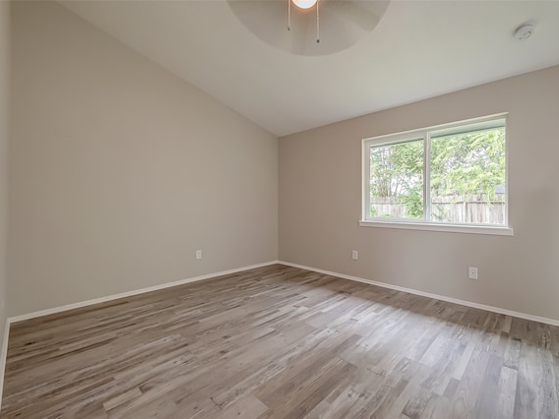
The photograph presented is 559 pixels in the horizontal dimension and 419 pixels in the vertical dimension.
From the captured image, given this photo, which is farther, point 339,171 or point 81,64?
point 339,171

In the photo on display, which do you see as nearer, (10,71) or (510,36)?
(510,36)

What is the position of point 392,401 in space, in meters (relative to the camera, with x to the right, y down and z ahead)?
(0.64, 1.09, 1.38)

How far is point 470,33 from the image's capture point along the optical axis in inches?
79.9

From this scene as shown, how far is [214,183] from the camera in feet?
12.8

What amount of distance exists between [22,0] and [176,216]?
258cm

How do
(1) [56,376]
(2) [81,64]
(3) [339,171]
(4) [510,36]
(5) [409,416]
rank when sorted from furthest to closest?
(3) [339,171], (2) [81,64], (4) [510,36], (1) [56,376], (5) [409,416]

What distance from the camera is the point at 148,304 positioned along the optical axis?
9.27ft

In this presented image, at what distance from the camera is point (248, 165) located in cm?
436

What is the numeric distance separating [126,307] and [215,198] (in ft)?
5.96

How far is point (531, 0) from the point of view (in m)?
1.71

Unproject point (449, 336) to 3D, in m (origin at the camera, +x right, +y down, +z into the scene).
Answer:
(1.45, 1.08, 2.04)

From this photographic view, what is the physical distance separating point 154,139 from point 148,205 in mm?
860

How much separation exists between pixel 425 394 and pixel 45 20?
457 cm

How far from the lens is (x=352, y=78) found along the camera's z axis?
9.26ft

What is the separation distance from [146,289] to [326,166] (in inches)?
122

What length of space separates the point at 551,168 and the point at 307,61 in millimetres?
2598

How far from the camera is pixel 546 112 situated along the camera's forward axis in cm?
222

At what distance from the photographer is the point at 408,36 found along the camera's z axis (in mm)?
2179

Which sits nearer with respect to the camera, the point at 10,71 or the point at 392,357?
the point at 392,357

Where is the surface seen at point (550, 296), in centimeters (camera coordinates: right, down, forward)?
(254, 81, 220)

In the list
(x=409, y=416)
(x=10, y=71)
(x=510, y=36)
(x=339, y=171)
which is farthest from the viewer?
(x=339, y=171)

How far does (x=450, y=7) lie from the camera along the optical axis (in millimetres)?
1866
